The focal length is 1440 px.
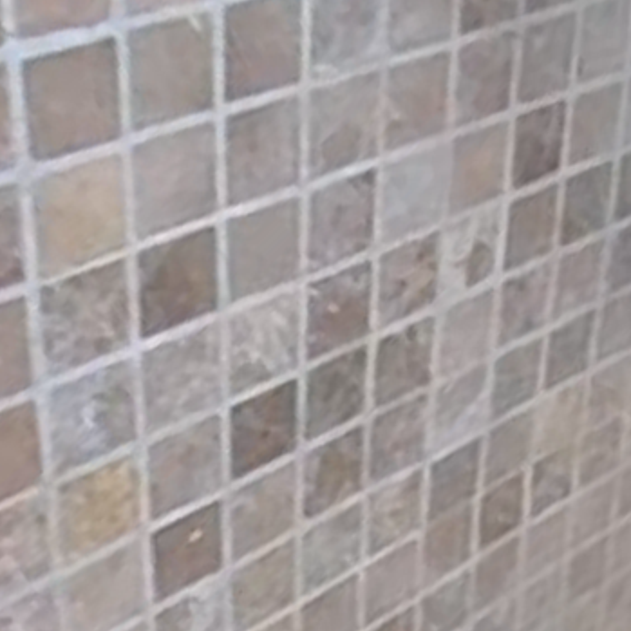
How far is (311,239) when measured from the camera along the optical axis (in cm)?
39.1

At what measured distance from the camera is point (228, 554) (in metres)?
0.416

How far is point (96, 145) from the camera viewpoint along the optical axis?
32.8 cm

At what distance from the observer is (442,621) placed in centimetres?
51.1

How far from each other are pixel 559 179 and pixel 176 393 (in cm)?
15.4

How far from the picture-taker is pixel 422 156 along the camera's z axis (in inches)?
16.09

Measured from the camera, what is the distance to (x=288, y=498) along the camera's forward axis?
42.5cm

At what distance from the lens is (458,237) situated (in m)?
0.435

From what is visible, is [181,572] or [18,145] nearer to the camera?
[18,145]

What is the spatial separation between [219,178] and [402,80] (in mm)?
64

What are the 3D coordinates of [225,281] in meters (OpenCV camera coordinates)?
(-0.023, -0.009, 0.373)

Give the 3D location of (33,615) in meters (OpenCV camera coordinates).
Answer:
(-0.072, 0.076, 0.370)

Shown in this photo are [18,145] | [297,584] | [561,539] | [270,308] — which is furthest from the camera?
[561,539]

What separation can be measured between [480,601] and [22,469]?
0.229 meters

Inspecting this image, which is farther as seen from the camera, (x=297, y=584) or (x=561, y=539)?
(x=561, y=539)

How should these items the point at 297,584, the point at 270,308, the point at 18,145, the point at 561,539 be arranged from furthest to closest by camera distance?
the point at 561,539 → the point at 297,584 → the point at 270,308 → the point at 18,145

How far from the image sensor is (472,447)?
48.5 centimetres

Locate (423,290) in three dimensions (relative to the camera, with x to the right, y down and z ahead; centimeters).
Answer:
(3.2, -0.8, 43.3)

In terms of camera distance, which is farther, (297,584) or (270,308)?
(297,584)

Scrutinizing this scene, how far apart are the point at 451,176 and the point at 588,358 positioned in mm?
123

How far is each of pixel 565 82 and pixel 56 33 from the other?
0.188 meters

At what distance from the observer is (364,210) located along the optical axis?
401 mm

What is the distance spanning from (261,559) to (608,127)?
17.7 centimetres
